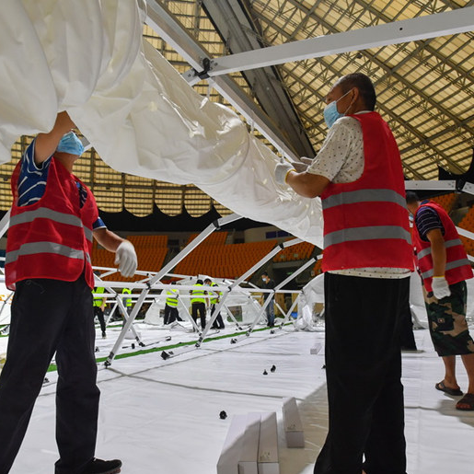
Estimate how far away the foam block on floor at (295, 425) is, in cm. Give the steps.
Edges: (289, 397), (295, 448)
True span ≈ 26.7 cm
Span in pixels = √((295 − 289)² + (448 − 397)²) = 51 px
Focal length ≈ 370 px
Distance = focal length × true span / span in pixels = 370 × 26.7 / 51 = 193.7 cm
